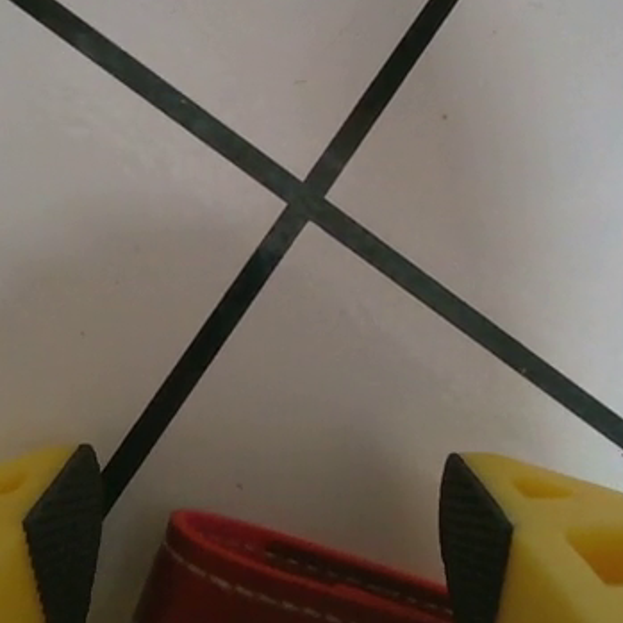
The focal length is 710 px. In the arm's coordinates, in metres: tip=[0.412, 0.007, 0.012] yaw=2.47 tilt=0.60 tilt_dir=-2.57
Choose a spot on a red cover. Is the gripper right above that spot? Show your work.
Red cover: at (234, 588)
Spot straight below the gripper: (260, 472)
Offset right in the picture ≈ -0.006 m
Offset up in the picture ≈ -0.011 m
Picture right, in the arm's axes = (cos(yaw), sin(yaw)) = (cos(2.47), sin(2.47)) = (-0.783, 0.622)
Picture up, in the arm's axes = (-sin(yaw), cos(yaw)) = (-0.622, -0.783)
Move = offset right · picture right + offset up · picture up = -0.006 · (-0.783, 0.622) + (-0.011) · (-0.622, -0.783) = (0.012, 0.005) m
Target = tip + move = (0.412, 0.007) + (0.012, 0.005) = (0.424, 0.012) m
Distance to move = √(0.012² + 0.005²) = 0.013 m
Lined up (within 0.02 m)? 0.013 < 0.02, so yes
